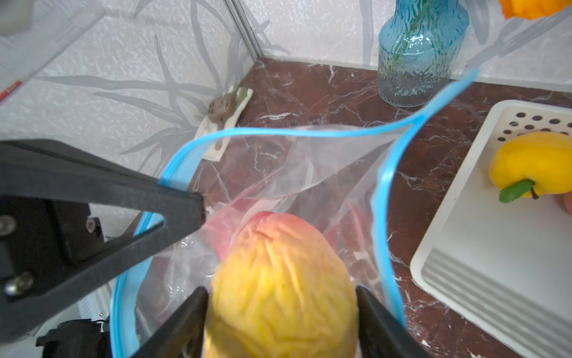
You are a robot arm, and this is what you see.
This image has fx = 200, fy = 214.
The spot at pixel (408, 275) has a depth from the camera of 28.8cm.
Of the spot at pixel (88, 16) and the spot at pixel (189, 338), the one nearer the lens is the spot at pixel (189, 338).
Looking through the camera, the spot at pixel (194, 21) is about 55.4cm away.
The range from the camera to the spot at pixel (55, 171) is 7.1cm.
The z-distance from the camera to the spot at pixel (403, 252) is 30.2cm.
